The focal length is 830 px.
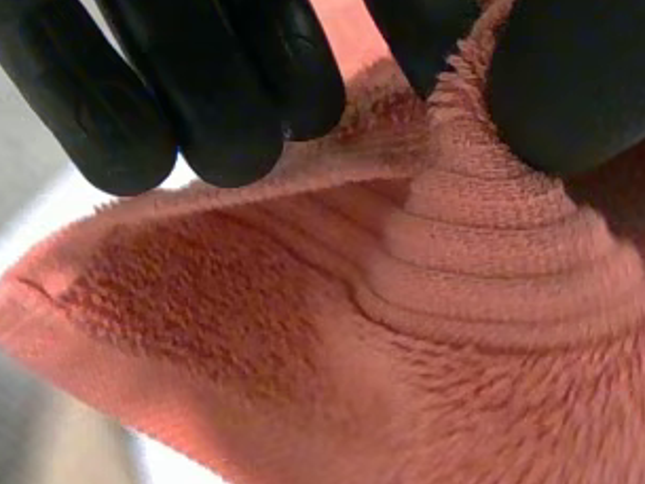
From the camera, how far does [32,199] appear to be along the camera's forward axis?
59.6 centimetres

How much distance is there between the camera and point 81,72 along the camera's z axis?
116 mm

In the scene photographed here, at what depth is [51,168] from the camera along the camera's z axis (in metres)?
0.598

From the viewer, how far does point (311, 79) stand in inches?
5.22

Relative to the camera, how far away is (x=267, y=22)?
0.431 feet

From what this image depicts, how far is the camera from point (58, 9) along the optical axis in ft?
0.377

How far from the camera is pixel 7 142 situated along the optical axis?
579 mm
